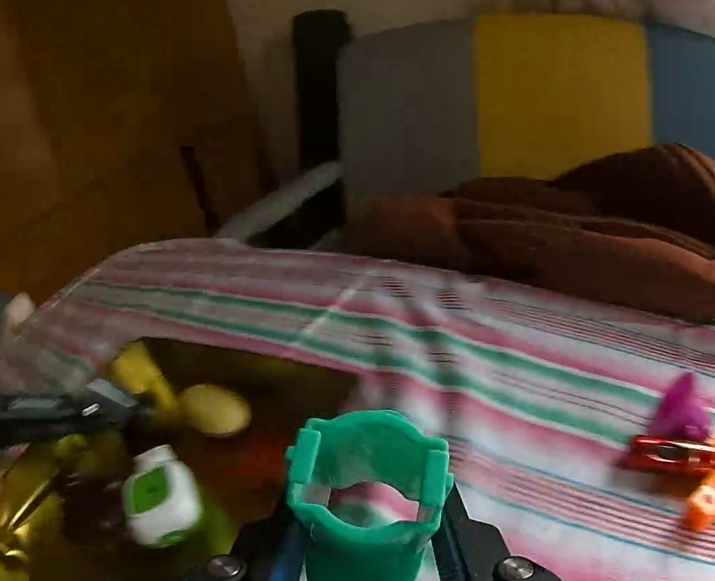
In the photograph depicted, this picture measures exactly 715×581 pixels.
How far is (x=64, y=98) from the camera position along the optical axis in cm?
83.0

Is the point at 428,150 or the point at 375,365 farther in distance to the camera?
the point at 428,150

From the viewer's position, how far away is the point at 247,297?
51.9cm

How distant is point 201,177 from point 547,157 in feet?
3.270

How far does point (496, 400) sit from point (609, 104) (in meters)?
0.750

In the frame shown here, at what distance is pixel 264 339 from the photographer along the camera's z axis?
42.6 cm

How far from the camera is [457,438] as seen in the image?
0.889ft

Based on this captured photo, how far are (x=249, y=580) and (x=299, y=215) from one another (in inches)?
45.43

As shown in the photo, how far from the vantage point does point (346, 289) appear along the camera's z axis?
47.5 cm

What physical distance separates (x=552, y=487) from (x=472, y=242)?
0.982 feet

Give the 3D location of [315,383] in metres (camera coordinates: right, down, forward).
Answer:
(-0.031, 0.066, 0.298)

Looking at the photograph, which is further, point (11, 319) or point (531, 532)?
point (11, 319)

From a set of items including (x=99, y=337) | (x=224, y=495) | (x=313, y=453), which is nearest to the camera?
(x=313, y=453)

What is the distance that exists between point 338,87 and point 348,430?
109.8cm

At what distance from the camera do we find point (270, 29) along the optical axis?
125.8 centimetres

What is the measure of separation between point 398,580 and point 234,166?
1.471 m

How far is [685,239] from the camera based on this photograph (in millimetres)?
357

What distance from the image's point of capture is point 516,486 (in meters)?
0.235

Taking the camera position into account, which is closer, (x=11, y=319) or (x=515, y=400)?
(x=515, y=400)

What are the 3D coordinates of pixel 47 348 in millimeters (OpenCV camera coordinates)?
(-515, 68, 565)

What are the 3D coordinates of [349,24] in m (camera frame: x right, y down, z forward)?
(-0.029, -0.822, 1.112)

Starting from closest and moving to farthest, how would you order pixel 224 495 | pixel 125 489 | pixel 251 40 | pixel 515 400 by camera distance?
pixel 125 489 → pixel 224 495 → pixel 515 400 → pixel 251 40

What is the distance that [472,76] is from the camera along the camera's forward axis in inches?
33.17
